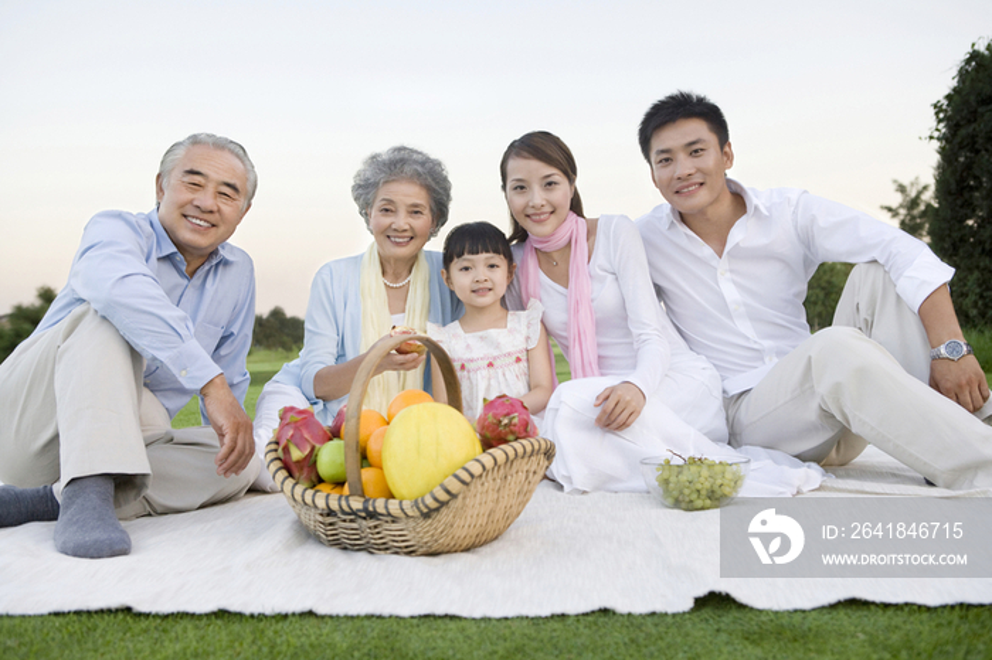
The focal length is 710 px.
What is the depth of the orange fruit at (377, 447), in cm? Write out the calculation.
Opposite edges: (381, 426), (374, 467)
Actual span ≈ 12.9 cm
Span in pixels = sqrt((381 - 374)^2 + (467 - 426)^2) = 42 px
Depth = focal length * actual span / span in pixels = 710 * 12.9 / 42 = 218.1 cm
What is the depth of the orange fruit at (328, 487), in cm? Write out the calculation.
Opposite edges: (313, 487), (343, 489)
Actual span ≈ 9.1 cm
Span in pixels = sqrt((343 - 313)^2 + (489 - 487)^2) = 30 px
Depth = focal length * actual span / span in pixels = 710 * 9.1 / 30 = 215.4 cm
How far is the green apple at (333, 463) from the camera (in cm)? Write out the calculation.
Opposite edges: (333, 438), (336, 483)
Actual span ≈ 13.8 cm
Span in pixels = sqrt((336 - 333)^2 + (483 - 438)^2) = 45 px
Depth = focal length * actual span / span in pixels = 710 * 13.8 / 45 = 217.7 cm
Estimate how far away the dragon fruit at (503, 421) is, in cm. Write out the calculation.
Opposite edges: (476, 428), (530, 415)
Actual span ≈ 17.3 cm
Span in pixels = sqrt((530 - 476)^2 + (428 - 415)^2) = 56 px
Depth = focal length * actual span / span in pixels = 710 * 17.3 / 56 = 219.3 cm
